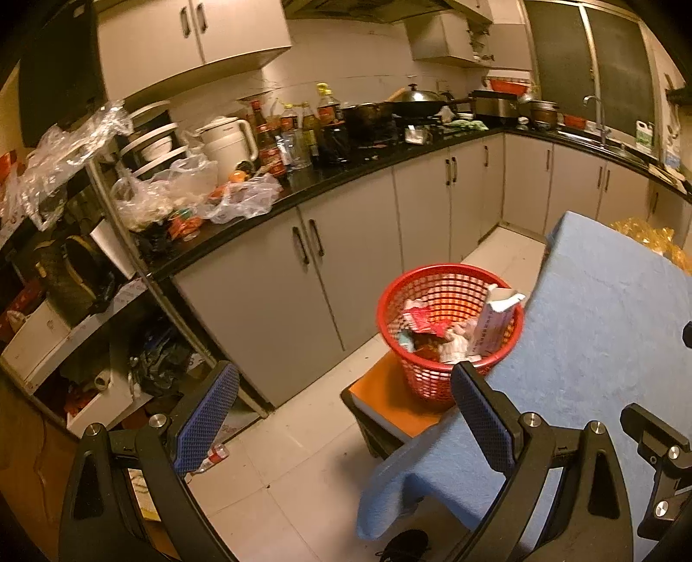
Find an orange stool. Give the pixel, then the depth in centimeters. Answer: column 389, row 402, 42.1 centimetres
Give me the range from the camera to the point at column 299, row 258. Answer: Its depth is about 77.1 centimetres.
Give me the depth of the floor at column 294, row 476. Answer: 77.5 centimetres or so.
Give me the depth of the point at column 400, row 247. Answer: Approximately 105.0 centimetres.
